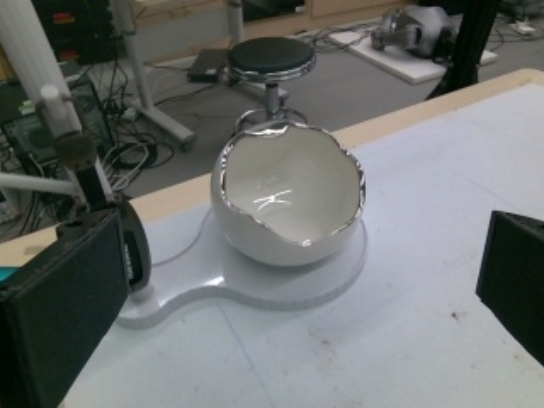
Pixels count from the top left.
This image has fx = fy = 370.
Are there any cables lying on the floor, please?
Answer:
Yes, there are cables lying on the floor.
i need the depth for the bowl @ <288, 204>
Answer:
From where the picture was taken, the bowl @ <288, 204> is about 37.5 cm away.
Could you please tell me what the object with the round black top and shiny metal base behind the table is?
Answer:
It is a stool with a round black seat.
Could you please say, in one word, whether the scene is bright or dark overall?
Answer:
Bright
